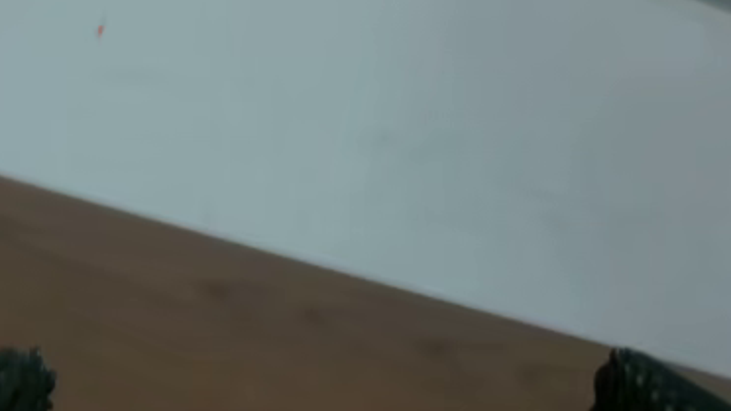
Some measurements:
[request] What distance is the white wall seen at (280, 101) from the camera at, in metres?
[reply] 0.593 m.
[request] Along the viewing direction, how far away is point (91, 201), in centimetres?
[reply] 61.5 cm.
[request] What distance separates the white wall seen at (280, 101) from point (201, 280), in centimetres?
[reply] 17.9 cm.
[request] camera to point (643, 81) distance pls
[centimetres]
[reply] 61.4 cm.
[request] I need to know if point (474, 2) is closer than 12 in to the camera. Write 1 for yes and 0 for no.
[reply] 0
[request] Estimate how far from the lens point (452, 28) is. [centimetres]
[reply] 58.0 cm.
